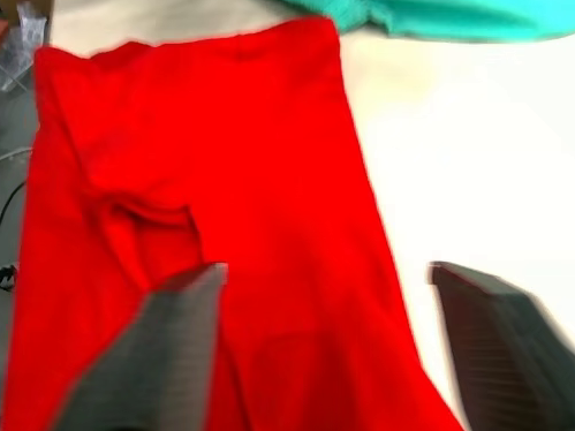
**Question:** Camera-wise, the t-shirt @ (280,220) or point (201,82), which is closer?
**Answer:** the t-shirt @ (280,220)

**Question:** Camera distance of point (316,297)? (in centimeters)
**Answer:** 18.6 centimeters

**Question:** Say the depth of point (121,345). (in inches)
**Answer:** 2.8 inches

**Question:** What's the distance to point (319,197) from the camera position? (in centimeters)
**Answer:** 22.1 centimeters

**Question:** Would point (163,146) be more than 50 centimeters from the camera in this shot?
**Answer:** no

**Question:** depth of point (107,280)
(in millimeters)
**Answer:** 192 millimeters

